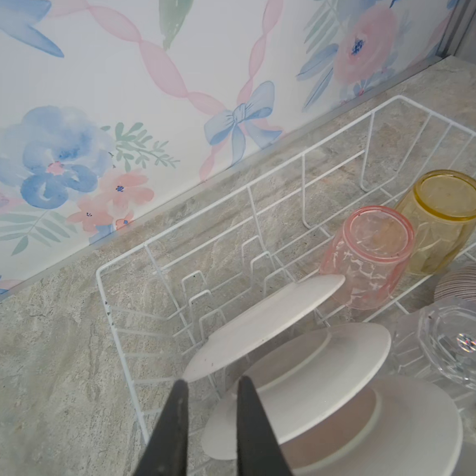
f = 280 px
nearest to the jaws — the pink tumbler seen at column 368, row 251 or the white plate seen at column 281, row 309? white plate
